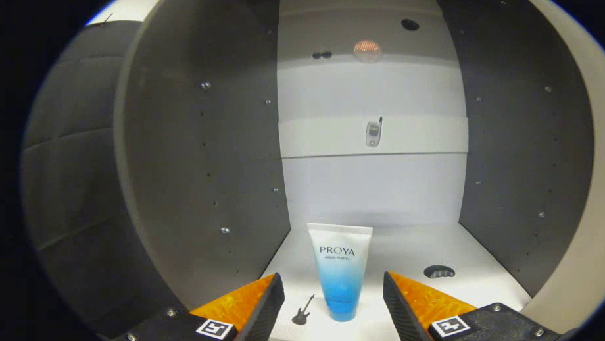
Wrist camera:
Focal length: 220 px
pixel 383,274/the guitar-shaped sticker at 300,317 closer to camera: the guitar-shaped sticker at 300,317
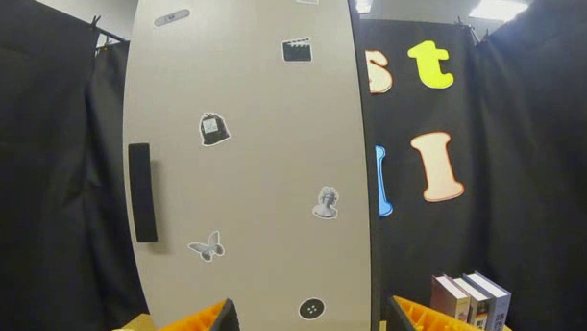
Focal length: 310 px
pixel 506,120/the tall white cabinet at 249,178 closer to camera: the tall white cabinet at 249,178
